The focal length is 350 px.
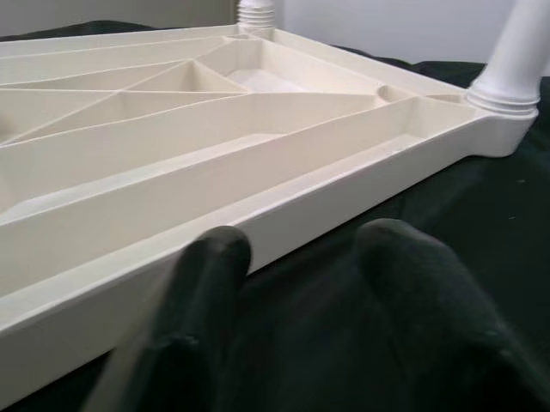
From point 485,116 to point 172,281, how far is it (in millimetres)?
228

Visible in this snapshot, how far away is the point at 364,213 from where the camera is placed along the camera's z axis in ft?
0.603

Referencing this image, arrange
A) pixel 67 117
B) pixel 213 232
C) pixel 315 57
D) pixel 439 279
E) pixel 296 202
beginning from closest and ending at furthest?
pixel 439 279, pixel 213 232, pixel 296 202, pixel 67 117, pixel 315 57

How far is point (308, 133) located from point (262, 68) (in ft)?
0.673

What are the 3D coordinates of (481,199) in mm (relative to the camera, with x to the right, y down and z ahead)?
(121, -2, 202)

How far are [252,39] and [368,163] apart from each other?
0.251m

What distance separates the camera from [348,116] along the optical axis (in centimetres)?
21.5

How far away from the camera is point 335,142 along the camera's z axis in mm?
215

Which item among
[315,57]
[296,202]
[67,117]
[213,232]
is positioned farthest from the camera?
[315,57]

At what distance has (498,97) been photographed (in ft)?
0.731

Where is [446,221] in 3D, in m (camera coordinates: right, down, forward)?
(0.091, 0.010, 0.184)

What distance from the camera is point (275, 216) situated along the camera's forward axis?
0.460 ft

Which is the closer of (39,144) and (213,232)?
(213,232)

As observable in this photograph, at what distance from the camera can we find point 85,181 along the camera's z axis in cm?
18.4

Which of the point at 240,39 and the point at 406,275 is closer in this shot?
the point at 406,275

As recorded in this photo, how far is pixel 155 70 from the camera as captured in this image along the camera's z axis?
27.3 cm

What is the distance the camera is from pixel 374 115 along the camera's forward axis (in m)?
0.229

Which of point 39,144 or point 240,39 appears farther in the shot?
point 240,39

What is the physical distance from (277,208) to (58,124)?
14.2 centimetres

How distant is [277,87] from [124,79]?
14.5cm

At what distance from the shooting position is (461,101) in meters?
0.239

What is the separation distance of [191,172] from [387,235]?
0.336 feet

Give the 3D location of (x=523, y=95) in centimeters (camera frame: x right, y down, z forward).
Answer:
(15.9, -6.8, 22.0)
